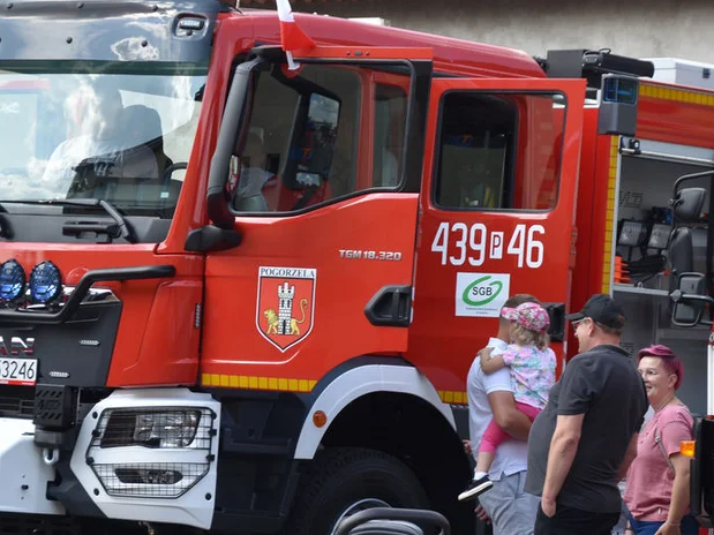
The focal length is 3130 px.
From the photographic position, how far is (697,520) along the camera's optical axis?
45.2 ft

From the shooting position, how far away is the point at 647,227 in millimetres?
17444

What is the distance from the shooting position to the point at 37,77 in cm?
1551

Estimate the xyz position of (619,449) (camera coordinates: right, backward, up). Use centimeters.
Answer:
(116, -1382, -80)

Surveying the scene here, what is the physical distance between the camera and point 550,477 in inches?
534

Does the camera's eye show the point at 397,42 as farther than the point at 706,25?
No

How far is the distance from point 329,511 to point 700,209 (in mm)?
2539

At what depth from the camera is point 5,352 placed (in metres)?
15.1

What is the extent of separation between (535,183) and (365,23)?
4.02ft

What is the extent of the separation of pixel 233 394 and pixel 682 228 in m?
2.35

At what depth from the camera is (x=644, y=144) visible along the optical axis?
1725 cm

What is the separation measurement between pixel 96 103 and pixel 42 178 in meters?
0.45

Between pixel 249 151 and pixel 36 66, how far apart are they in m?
1.22

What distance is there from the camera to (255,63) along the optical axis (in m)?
15.0

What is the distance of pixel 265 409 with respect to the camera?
15.0 metres

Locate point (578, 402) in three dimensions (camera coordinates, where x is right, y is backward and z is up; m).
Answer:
(0.96, -13.61, -0.59)

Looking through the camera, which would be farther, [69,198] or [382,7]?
[382,7]

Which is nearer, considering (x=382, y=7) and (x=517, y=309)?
(x=517, y=309)

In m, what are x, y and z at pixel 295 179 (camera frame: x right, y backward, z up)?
(-0.30, -15.35, 0.43)

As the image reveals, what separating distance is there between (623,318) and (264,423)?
1.92 meters

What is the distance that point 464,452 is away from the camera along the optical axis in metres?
16.6
